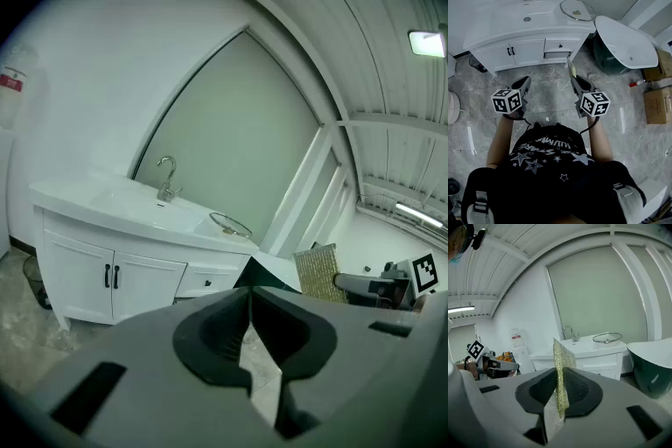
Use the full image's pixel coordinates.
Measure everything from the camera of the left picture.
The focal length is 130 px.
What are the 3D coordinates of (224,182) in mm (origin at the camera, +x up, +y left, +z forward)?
(388, 2, 1206)

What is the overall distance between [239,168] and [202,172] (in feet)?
1.211

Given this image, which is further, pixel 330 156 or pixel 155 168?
pixel 330 156

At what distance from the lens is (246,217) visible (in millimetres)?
1484

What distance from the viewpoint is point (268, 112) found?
41.67 inches

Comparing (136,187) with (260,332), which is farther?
(136,187)

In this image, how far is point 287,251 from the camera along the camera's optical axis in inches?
83.33

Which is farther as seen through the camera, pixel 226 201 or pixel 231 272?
pixel 226 201

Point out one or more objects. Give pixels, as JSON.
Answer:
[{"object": "tap", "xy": [168, 174]}]

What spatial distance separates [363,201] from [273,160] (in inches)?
139.91

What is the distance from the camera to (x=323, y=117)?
1232 mm

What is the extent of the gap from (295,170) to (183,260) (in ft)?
5.635

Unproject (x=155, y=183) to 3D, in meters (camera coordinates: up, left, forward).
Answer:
(0.308, 0.534, 0.966)

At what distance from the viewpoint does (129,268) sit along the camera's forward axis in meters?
0.470

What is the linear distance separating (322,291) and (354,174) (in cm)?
345.5

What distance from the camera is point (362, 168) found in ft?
5.498

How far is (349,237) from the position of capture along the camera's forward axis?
2693 millimetres

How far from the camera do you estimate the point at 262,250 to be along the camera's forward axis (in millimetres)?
1748
